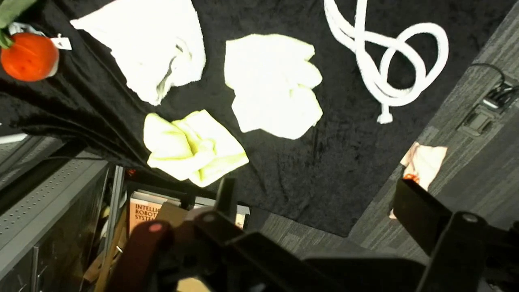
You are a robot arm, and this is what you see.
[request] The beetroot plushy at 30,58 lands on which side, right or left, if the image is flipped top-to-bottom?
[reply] left
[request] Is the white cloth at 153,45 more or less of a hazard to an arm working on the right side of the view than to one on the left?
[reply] less
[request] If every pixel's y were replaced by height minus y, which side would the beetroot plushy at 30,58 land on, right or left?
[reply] left
